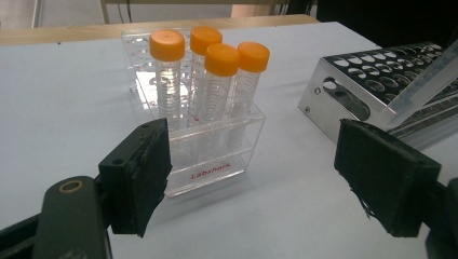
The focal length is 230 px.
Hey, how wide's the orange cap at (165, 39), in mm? Close to 20 mm.
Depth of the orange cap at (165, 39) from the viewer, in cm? I'd estimate 13.6 cm.
